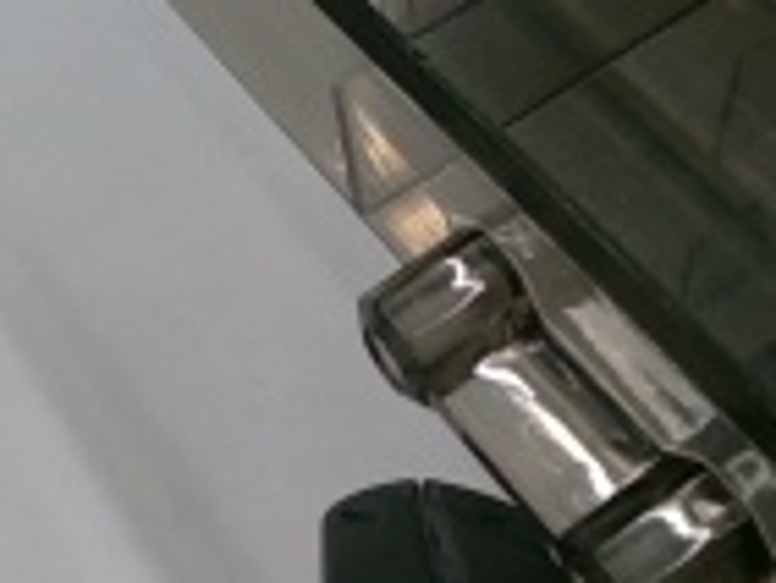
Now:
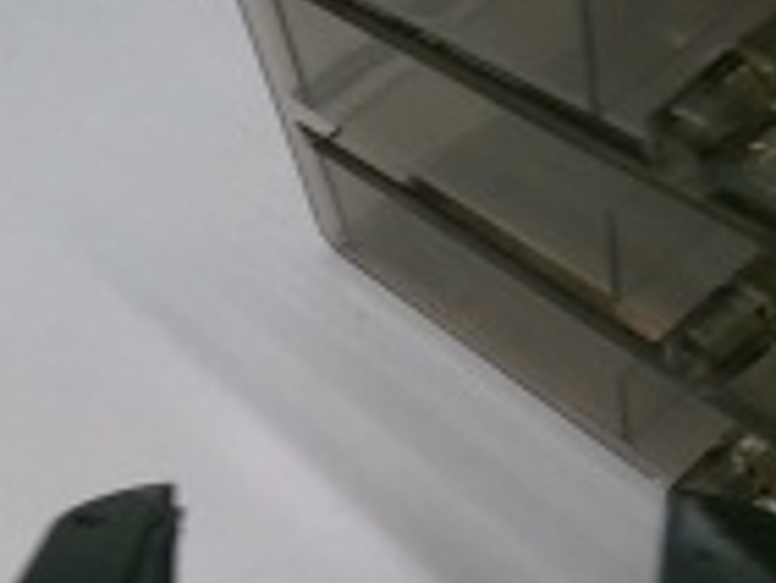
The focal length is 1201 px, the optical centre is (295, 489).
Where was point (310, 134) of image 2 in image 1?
out of view
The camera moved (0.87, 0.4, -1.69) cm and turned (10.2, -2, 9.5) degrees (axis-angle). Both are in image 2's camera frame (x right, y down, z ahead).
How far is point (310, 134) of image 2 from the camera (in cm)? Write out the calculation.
Match in image 1: out of view, so can't triangulate
Depth by eye ≈ 21.7 cm
